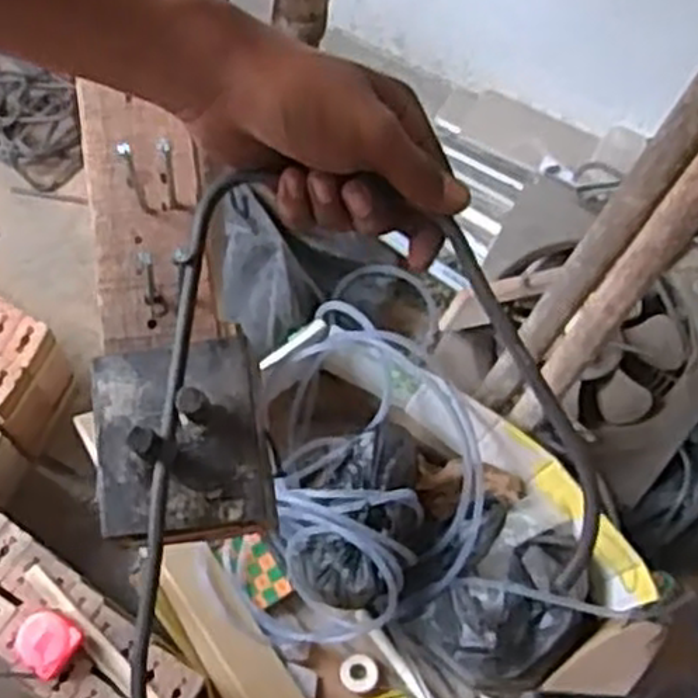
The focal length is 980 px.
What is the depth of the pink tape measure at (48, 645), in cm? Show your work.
Edge pixels: (64, 616), (29, 674)
Physical size ≈ 7.8 cm
Apparent size = √((64 - 29)² + (674 - 616)²) = 68 px
Depth = focal length · physical size / apparent size = 980 · 7.8 / 68 = 112.4 cm
